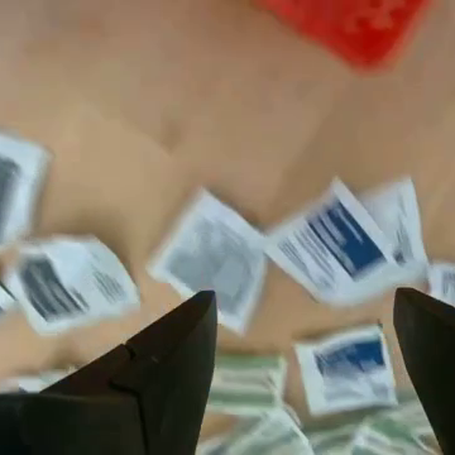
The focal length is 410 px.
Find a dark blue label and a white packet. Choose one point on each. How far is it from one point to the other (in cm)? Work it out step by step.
Dark blue label: at (339, 231), depth ≈ 19.0 cm
White packet: at (209, 258), depth ≈ 19.0 cm
Gap across the image ≈ 6.1 cm
Depth gap = 19.0 - 19.0 = 0.0 cm
Distance = √(gap across the image² + depth gap²) = √(6.1² + 0.0²) = 6.1 cm
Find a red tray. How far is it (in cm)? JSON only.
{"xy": [360, 27], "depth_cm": 11.9}
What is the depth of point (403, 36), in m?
0.119
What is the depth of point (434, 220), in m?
0.198
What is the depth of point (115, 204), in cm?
18.3
